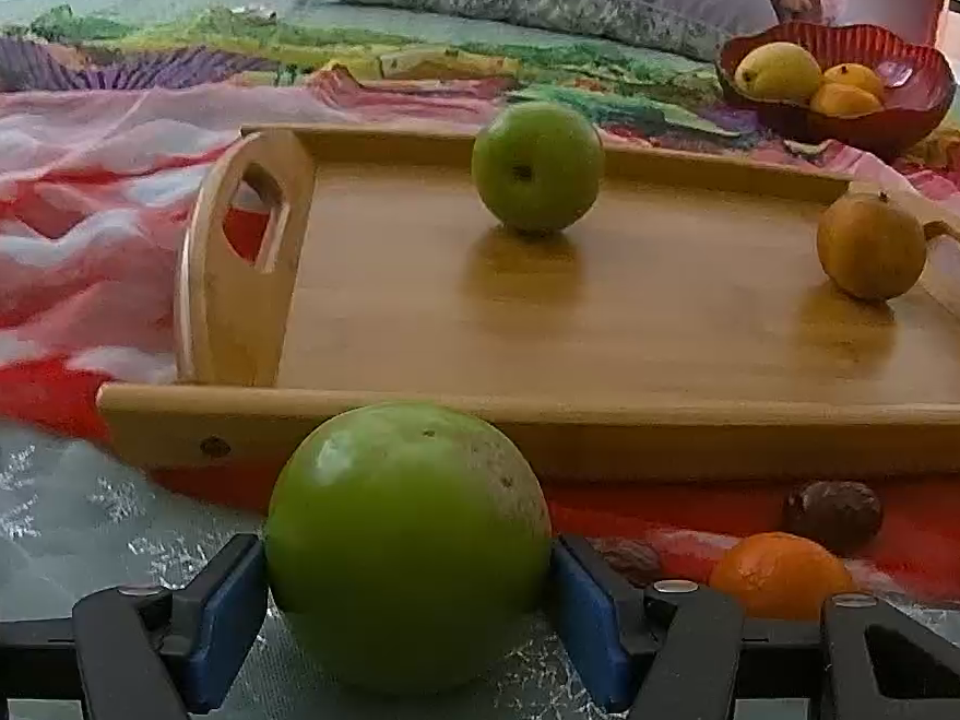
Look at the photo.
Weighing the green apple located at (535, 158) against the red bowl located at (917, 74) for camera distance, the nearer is the green apple.
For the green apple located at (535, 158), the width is 5.5 cm.
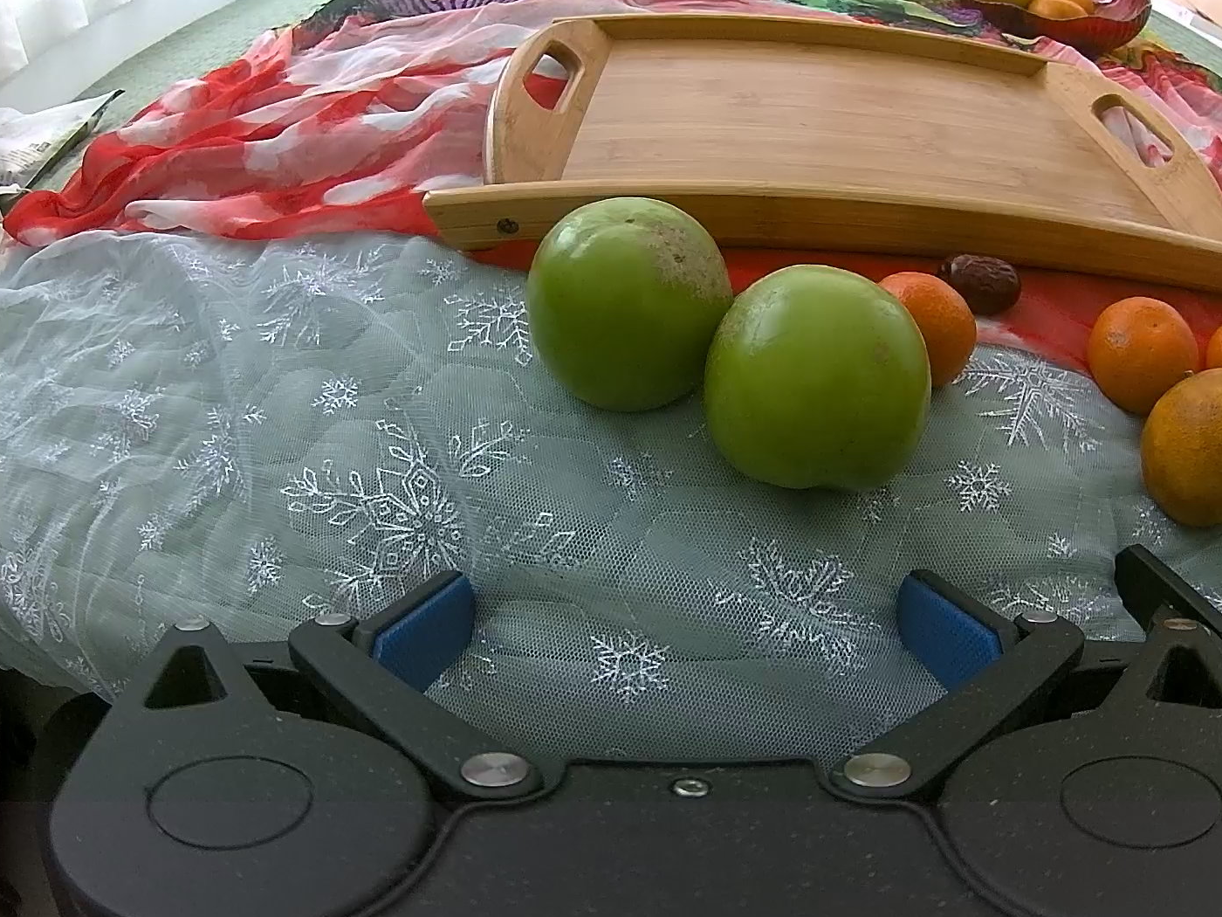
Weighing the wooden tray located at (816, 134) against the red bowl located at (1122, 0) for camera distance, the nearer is the wooden tray.
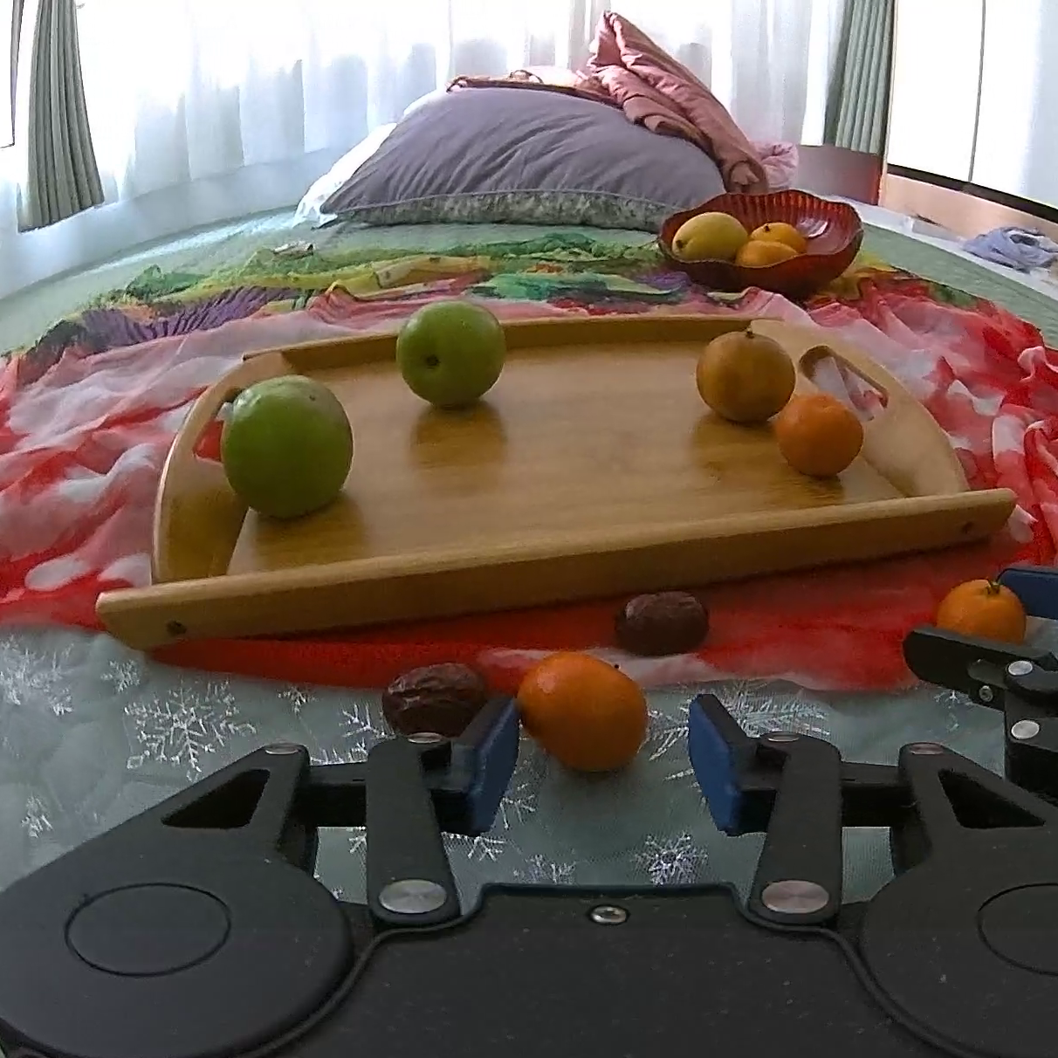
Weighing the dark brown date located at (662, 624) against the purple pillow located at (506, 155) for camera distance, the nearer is the dark brown date.
